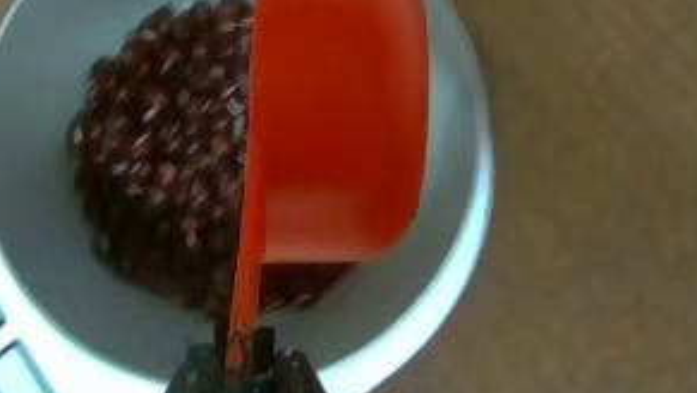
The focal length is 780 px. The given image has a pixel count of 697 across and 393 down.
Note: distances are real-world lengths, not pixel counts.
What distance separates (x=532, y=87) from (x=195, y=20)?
0.394 feet

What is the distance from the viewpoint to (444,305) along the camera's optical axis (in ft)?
0.785

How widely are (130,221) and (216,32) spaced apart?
0.195 ft

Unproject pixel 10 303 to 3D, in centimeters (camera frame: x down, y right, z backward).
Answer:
(3.3, -10.4, -23.5)

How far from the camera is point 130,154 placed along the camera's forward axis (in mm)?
211

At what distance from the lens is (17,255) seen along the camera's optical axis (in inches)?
6.96

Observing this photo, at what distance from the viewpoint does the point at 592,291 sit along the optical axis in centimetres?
26.7

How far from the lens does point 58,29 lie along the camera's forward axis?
19.1 centimetres

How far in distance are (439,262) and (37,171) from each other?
0.102 m

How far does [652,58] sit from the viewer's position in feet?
0.903

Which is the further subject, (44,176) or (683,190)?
(683,190)

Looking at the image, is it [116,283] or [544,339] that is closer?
[116,283]

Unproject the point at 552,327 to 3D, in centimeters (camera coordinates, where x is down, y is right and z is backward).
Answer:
(4.1, 6.4, -26.6)

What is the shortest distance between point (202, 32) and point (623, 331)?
0.164m

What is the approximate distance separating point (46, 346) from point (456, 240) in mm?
132

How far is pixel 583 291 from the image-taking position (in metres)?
0.267

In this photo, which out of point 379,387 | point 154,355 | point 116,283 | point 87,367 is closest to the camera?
point 154,355

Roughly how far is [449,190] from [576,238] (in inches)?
3.74

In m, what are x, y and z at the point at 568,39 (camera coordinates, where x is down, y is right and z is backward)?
(-0.055, 0.075, -0.274)

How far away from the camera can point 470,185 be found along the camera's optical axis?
182 mm

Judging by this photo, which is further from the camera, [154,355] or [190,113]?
[190,113]

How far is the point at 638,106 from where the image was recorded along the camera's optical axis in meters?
0.273

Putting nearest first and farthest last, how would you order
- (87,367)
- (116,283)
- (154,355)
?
(154,355), (116,283), (87,367)
